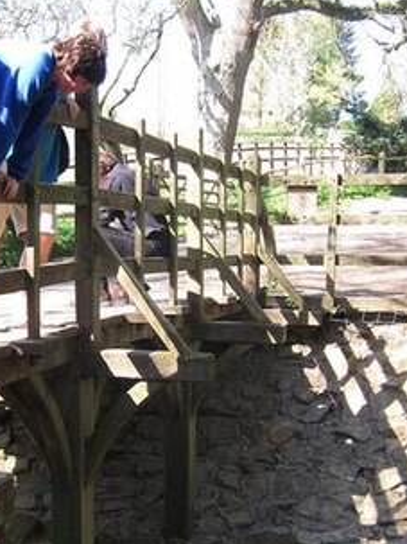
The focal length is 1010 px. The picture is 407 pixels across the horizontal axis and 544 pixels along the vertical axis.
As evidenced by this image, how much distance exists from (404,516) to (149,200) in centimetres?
401

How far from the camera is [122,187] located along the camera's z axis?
7.77 m

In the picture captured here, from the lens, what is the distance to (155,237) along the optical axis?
7776 millimetres

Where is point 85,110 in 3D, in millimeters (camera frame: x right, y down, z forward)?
(-642, -871, 5527)

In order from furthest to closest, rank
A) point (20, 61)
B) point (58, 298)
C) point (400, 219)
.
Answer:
point (400, 219)
point (58, 298)
point (20, 61)

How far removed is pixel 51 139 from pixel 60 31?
22750 millimetres

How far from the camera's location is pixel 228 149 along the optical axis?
61.0 feet

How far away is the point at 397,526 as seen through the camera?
887 cm

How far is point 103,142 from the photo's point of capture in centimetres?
628

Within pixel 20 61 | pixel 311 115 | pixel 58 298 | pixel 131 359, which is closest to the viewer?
pixel 20 61

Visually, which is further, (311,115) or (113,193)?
(311,115)

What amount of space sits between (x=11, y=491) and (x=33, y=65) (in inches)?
79.6

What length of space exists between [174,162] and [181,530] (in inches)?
142

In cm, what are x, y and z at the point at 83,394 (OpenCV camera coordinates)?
(-71, 72, 590)

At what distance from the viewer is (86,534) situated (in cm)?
622

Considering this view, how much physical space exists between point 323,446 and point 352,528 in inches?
35.9

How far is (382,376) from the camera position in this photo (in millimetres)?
9752

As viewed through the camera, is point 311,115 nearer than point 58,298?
No

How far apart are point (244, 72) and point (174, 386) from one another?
11062 mm

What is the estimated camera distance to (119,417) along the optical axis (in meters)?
6.08

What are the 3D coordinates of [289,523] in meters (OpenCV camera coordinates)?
(0.78, 2.28, 9.11)

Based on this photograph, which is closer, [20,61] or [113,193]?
[20,61]

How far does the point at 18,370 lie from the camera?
4875mm
